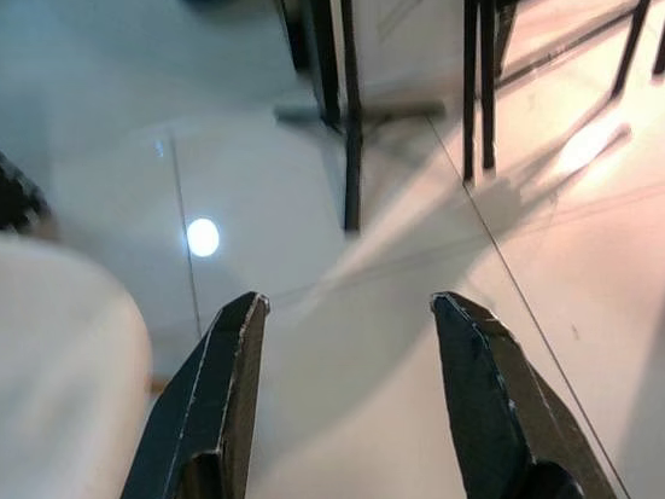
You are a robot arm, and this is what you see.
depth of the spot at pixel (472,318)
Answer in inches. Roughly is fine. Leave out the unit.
4

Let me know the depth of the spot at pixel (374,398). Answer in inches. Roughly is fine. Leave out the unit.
34

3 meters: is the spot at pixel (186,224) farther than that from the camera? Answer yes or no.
No.

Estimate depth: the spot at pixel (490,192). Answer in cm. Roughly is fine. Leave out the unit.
103

